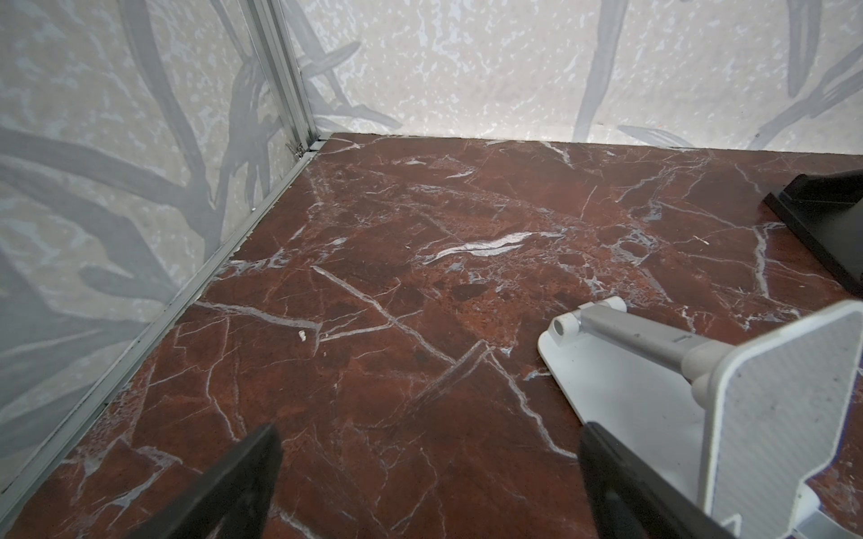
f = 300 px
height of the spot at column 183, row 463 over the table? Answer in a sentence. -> Relative to the table, the height of the spot at column 183, row 463 is 0.000 m.
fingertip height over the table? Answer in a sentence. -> To bring its tips level with the table, the hand must descend 0.075 m.
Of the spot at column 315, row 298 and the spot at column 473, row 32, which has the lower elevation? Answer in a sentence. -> The one that's lower is the spot at column 315, row 298.
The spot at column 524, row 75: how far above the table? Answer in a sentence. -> Measured up from the table, the spot at column 524, row 75 is at 0.056 m.
